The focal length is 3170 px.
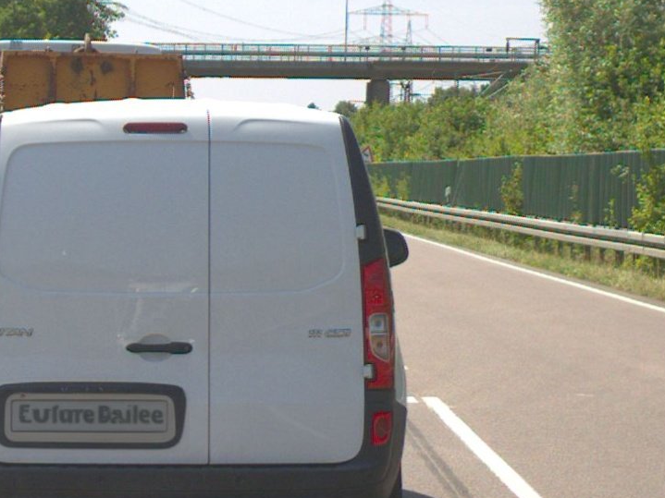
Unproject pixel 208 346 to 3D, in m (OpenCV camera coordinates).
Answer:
(-0.44, 0.35, 11.31)

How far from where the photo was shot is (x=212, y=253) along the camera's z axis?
37.2 ft

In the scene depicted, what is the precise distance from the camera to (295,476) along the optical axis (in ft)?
37.3

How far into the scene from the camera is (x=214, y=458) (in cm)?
1135

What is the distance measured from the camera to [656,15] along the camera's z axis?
70844mm

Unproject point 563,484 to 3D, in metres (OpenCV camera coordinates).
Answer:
(1.13, 1.14, 15.55)

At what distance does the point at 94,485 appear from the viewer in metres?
11.2

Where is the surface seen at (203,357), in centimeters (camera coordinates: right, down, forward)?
(-45, 38, 1121)

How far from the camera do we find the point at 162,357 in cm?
1130

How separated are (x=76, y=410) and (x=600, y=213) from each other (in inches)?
1794

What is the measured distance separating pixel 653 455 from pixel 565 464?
2.30ft

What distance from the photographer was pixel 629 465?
54.6 ft

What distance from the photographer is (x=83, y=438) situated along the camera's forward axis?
11.3 m

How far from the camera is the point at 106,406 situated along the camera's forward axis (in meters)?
11.3
